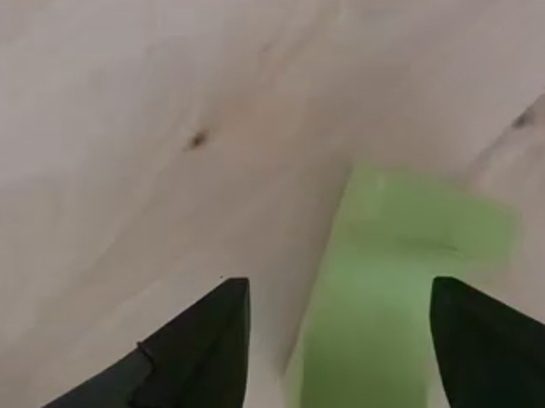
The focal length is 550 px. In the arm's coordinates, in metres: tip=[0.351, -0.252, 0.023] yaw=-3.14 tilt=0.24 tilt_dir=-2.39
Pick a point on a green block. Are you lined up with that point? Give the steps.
Green block: pixel (417, 231)
Spot straight below the gripper: (303, 265)
Offset right in the image ≈ 0.025 m
Offset up in the image ≈ 0.010 m
Image right, in the arm's axes = (cos(yaw), sin(yaw)) = (cos(-3.14), sin(-3.14)) = (-1.000, -0.002)
Image up, in the arm's axes = (-sin(yaw), cos(yaw)) = (0.002, -1.000)
Move = offset right * image right + offset up * image up = 0.025 * (-1.000, -0.002) + 0.010 * (0.002, -1.000) = (-0.025, -0.010) m
Target = tip + move = (0.351, -0.252) + (-0.025, -0.010) = (0.326, -0.262) m
Length of the move = sqrt((-0.025)^2 + (-0.010)^2) = 0.027 m
Lined up (within 0.02 m)? 0.027 >= 0.02, so no
